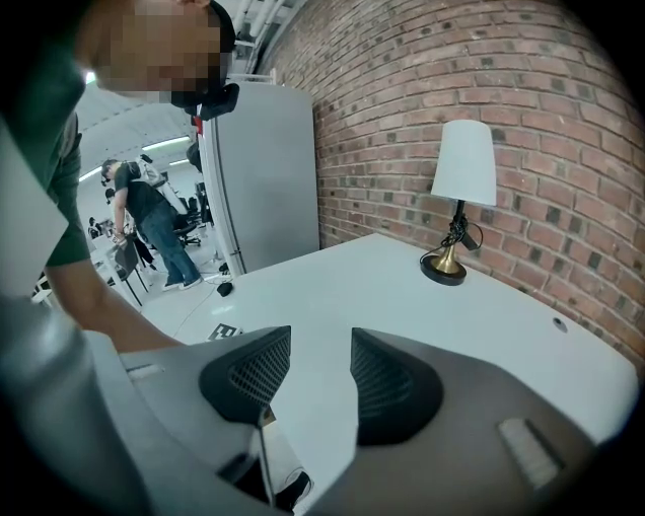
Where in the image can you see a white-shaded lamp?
[461, 197]

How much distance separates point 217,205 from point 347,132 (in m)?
0.677

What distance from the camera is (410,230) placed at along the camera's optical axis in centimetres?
53.1

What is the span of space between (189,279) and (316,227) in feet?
5.378

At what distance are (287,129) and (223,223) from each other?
1.790 ft

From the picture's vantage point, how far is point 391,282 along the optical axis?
36.0cm

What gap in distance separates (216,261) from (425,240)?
91.86 inches

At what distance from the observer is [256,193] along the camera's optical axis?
0.640 m

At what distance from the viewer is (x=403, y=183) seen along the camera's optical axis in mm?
491

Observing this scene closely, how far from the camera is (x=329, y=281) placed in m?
0.379

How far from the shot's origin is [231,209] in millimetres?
605

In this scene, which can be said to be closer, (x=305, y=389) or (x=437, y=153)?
(x=305, y=389)

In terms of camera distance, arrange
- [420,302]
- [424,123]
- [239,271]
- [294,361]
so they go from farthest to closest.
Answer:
[239,271]
[424,123]
[420,302]
[294,361]

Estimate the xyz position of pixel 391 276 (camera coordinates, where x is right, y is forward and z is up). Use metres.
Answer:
(0.181, 0.381, -0.048)

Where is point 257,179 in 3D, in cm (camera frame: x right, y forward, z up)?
(-29.8, 61.9, 35.5)

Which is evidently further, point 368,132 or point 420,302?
point 368,132

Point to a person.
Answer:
(150,227)

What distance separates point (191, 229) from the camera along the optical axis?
2.422 m

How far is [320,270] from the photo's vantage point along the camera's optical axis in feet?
1.399
